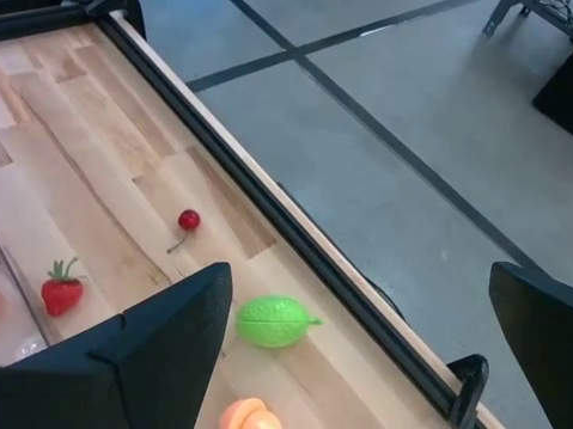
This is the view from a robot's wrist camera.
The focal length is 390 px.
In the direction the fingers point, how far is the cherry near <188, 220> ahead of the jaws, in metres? 0.298 m.
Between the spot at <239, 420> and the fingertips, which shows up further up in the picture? The fingertips.
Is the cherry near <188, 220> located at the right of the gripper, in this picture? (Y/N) N.
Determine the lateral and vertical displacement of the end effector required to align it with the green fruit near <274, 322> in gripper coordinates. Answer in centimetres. Left 6.7 cm and down 16.6 cm.
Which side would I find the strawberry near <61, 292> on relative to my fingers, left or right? Left.
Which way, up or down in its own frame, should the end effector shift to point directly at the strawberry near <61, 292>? Down.
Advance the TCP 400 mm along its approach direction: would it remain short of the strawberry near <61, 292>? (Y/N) N.
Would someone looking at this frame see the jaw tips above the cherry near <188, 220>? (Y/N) N.
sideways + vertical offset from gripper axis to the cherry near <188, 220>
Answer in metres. Left 0.171 m and down 0.101 m.
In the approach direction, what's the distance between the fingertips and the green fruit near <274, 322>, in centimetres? 20.7 cm.
